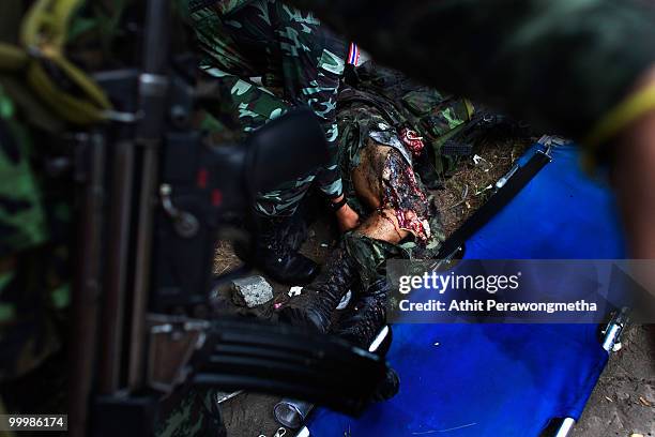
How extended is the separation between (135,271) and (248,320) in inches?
14.2

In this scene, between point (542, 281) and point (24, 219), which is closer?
point (24, 219)

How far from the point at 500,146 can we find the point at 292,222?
1.33 metres

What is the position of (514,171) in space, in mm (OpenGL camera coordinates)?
(948, 236, -2883)

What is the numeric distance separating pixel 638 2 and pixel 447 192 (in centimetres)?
243

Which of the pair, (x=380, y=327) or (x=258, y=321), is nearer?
(x=258, y=321)

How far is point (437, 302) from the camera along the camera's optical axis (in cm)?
244

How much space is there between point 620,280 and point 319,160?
1691mm

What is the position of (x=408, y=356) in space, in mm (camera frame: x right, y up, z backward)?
(323, -550, -2273)

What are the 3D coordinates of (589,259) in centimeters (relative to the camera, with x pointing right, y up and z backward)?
(116, -18, -251)

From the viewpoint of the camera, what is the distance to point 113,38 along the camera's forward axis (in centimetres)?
100

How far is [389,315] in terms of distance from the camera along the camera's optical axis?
2.41 meters

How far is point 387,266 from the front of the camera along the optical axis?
255 centimetres

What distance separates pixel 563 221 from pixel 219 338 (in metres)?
1.97

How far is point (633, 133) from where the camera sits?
60 cm

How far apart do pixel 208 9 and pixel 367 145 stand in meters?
0.94

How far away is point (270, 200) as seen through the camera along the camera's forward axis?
2486mm

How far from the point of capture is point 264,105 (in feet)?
7.99

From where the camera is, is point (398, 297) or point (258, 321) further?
point (398, 297)

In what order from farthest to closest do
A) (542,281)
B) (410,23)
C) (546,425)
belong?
(542,281)
(546,425)
(410,23)

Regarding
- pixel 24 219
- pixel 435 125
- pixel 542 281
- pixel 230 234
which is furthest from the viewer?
pixel 435 125

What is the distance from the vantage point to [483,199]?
2984 millimetres

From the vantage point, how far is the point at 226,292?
103 inches
